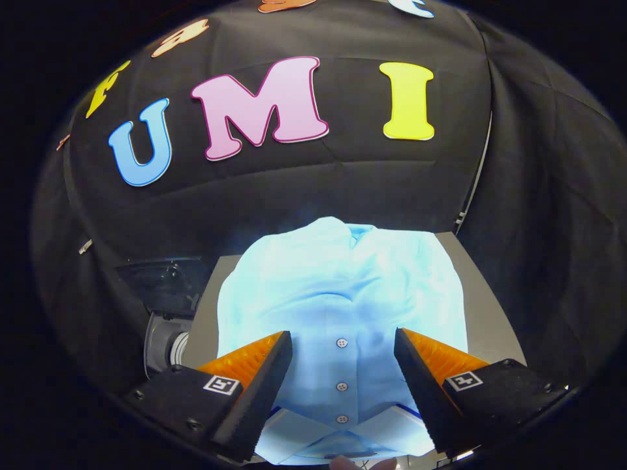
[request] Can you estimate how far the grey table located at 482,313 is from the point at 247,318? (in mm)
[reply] roughly 243 mm
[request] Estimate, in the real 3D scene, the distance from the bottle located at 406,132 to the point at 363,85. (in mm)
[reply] I can't answer that: there isn't a bottle in the photo.
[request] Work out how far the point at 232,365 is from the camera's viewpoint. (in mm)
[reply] About 92 mm.
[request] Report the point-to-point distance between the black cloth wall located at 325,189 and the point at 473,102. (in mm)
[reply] Around 592 mm, point to point.
